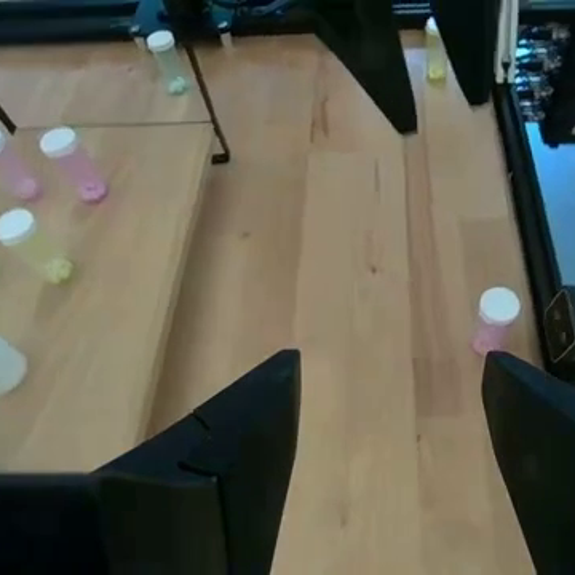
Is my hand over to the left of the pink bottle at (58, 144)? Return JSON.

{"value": false}

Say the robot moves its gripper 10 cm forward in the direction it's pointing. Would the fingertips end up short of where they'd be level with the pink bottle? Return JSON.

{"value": true}

